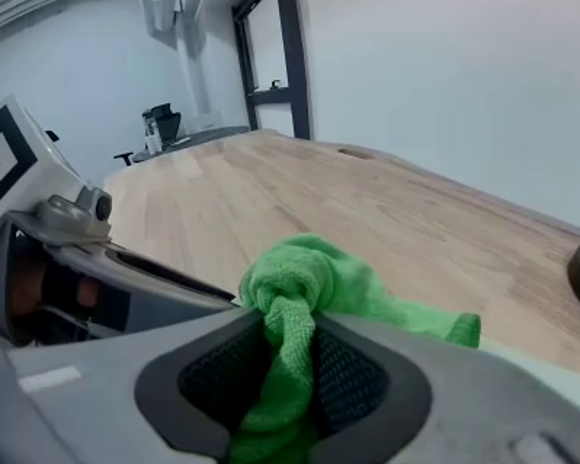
What depth does the camera see the green cloth seen at x=303, y=294 at?
(1) 10 cm (2) 21 cm (3) 82 cm (4) 41 cm
(1) 10 cm
Guess how far the surface at x=122, y=294 is from the lens.
(1) 9 cm (2) 30 cm (3) 16 cm
(1) 9 cm
Tell me which of the surface at x=263, y=122 and the surface at x=316, y=386 sits nearer to the lens.
(1) the surface at x=316, y=386 (2) the surface at x=263, y=122
(1) the surface at x=316, y=386
I wonder if the surface at x=473, y=56 is further away from the camera than the surface at x=188, y=95.
(1) Yes (2) No
(2) No
Does the camera see the surface at x=93, y=140 from a shorter distance than the surface at x=387, y=328?
(1) Yes (2) No
(2) No
